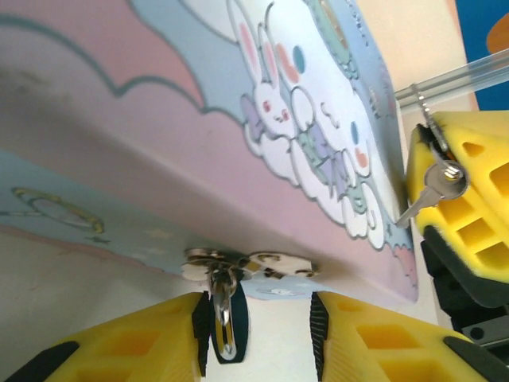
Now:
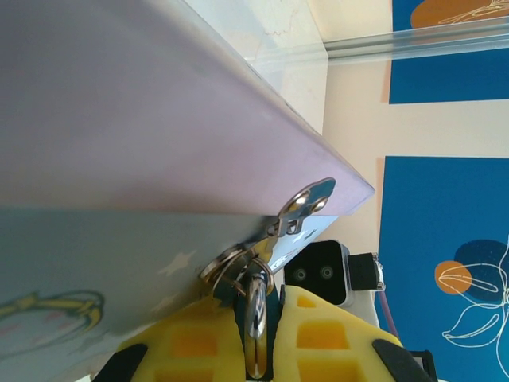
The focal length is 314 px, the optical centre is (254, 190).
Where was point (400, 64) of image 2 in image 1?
[485, 93]
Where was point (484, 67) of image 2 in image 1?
out of view
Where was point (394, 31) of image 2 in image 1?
[469, 62]
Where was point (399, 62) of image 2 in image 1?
[484, 92]
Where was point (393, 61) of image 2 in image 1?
[476, 93]
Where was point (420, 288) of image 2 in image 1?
out of view
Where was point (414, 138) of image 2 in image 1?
out of view
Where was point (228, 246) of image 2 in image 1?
moved
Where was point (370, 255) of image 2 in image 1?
moved
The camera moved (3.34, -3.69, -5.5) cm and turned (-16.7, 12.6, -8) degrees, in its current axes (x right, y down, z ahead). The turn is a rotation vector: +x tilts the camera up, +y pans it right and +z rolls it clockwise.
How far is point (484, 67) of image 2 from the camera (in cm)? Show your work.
In image 1: out of view, so can't triangulate
Depth: about 59.3 cm
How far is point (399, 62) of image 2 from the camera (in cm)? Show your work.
In image 1: (484, 92)
Lens distortion: small
With the camera's turn undone = (484, 92) rotated by (16.7, -12.6, 8) degrees = (428, 31)
Shift in y = 31 - 62 = -31 px
Pixels from centre = 31 - 190 = -159 px
Depth = (focal length * move down - pixels from centre * move ahead) / shift = (314 * (-3.69) - (-159) * (-5.5)) / (-31) = (-1158.66 - 874.5) / (-31) = -2033.16 / (-31) = 65.6 cm
